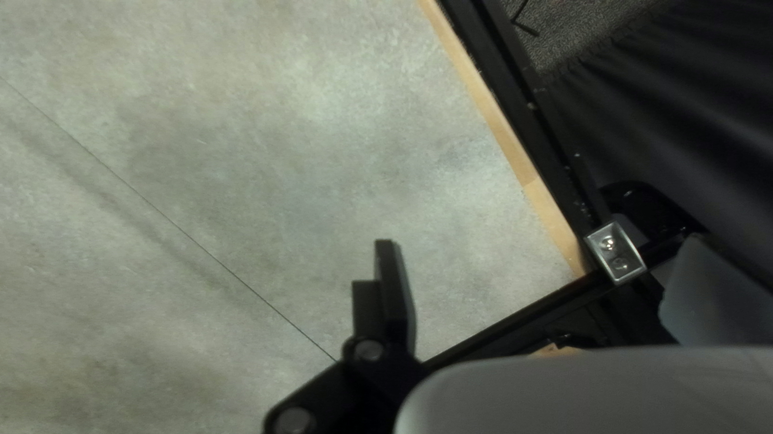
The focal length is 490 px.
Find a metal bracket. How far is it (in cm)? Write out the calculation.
Pixel: (608, 240)
Opposite edges: (599, 227), (632, 278)
Span in pixels = √((632 − 599)² + (278 − 227)²) = 61 px
True span ≈ 3.4 cm
Depth = focal length × true span / span in pixels = 490 × 3.4 / 61 = 27.3 cm
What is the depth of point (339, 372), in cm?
10.6
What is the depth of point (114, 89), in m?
0.224
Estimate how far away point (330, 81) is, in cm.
22.7
